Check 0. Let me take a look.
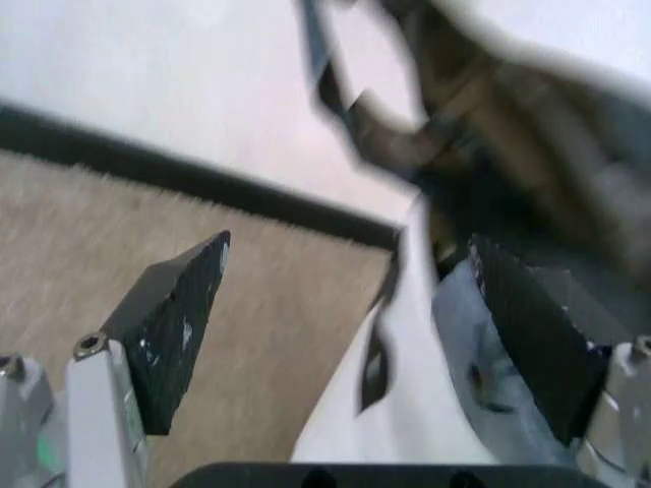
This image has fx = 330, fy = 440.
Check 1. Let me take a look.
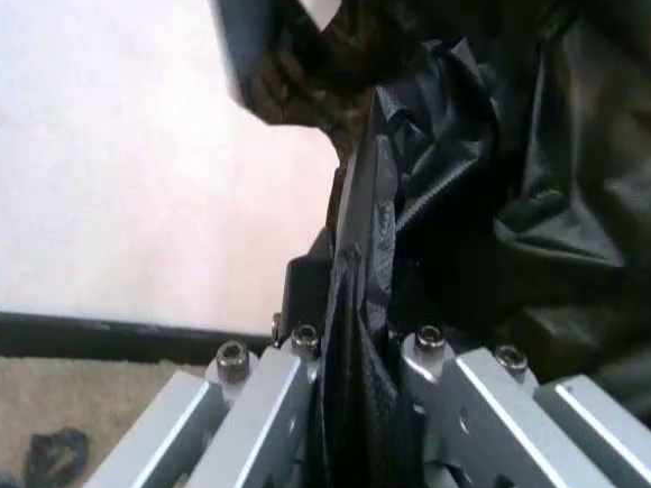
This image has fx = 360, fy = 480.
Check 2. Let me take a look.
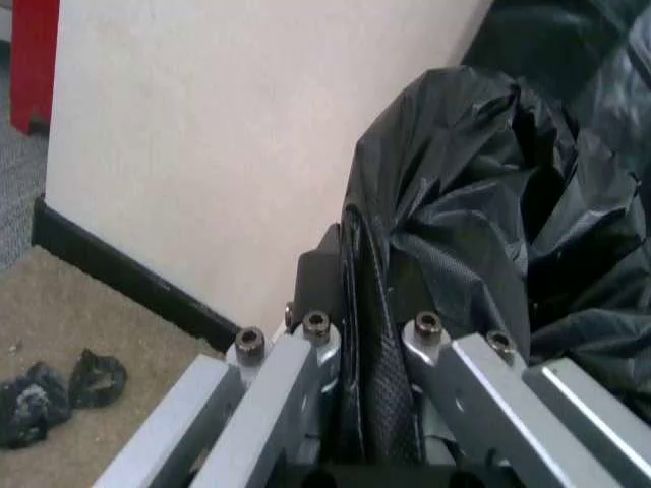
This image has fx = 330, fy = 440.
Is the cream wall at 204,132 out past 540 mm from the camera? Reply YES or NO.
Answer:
NO.
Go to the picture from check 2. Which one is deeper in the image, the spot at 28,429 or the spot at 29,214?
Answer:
The spot at 29,214.
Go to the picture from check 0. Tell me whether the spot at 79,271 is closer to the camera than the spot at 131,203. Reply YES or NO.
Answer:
YES.
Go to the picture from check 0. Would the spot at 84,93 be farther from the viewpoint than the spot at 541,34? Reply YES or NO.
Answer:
NO.
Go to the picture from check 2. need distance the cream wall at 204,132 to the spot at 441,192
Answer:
Approximately 340 mm.
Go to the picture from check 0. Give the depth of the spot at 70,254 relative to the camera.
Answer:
Approximately 379 mm.
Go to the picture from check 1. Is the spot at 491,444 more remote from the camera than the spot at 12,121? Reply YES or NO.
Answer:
NO.
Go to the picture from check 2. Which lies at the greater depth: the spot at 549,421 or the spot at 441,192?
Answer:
The spot at 441,192.
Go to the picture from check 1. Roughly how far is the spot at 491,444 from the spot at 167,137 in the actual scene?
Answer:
Approximately 390 mm.
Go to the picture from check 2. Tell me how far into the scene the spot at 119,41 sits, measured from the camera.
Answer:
Approximately 373 mm.
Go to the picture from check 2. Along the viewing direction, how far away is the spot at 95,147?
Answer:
Approximately 427 mm.
